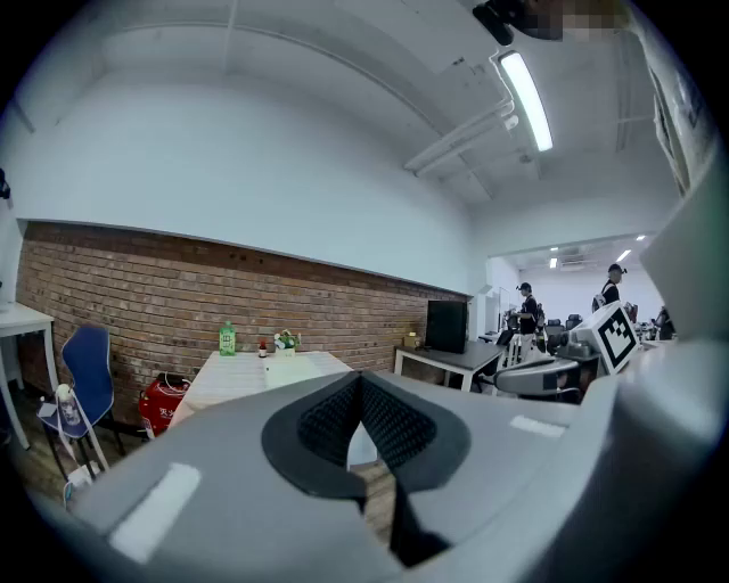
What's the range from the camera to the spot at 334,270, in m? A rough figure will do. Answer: about 1.4 m
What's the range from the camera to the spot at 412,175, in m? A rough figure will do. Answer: about 1.9 m
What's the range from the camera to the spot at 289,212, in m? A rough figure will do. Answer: about 1.1 m
